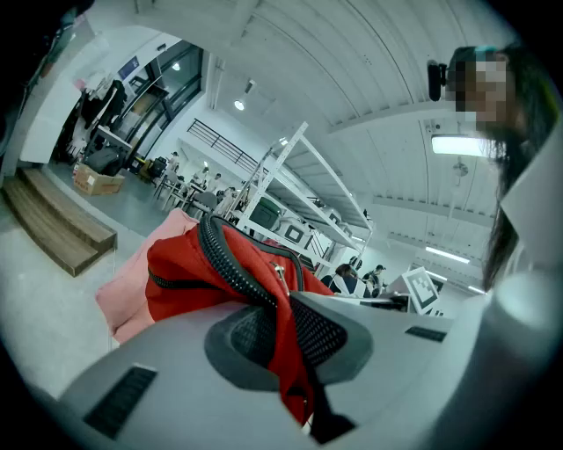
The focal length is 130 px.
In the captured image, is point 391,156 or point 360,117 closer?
point 360,117

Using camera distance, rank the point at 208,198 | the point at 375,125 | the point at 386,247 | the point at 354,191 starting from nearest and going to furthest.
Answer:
1. the point at 375,125
2. the point at 208,198
3. the point at 354,191
4. the point at 386,247

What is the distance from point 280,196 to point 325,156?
5.354 ft

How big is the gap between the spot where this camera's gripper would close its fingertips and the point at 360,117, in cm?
209.0

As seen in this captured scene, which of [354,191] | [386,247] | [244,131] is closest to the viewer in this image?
[354,191]

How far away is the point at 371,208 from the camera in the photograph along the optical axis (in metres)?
3.10

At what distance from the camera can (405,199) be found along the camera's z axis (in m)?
2.10

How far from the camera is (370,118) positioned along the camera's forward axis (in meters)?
1.13

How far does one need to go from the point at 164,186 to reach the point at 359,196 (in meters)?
4.85

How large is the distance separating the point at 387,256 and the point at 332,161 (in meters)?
4.02

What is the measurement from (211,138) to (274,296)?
7055 mm

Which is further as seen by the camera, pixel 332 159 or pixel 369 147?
pixel 332 159

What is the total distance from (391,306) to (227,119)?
296.22 inches

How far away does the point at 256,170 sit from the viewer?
54.70 inches

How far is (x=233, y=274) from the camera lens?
3.59 inches

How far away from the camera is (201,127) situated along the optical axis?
459.9cm

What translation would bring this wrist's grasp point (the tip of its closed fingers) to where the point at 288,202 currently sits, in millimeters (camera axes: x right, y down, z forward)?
(53, -341, 1490)

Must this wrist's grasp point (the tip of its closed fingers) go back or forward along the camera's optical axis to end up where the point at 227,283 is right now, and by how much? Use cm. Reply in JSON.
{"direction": "back", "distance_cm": 2.0}

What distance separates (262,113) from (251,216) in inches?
215.86

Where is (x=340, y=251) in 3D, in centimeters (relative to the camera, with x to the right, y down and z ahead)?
(106.6, 47.5, 231.3)

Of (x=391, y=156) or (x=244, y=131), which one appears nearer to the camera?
(x=391, y=156)

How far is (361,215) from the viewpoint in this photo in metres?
1.71

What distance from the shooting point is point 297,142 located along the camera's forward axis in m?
1.06

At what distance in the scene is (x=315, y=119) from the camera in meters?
1.71

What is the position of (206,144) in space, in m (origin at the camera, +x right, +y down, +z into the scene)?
(-3.417, -3.644, 4.890)

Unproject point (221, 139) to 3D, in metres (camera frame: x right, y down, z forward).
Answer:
(-2.817, -3.973, 5.108)

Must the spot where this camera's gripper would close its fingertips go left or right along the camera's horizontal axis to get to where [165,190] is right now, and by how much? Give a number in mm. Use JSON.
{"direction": "left", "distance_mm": 2917}
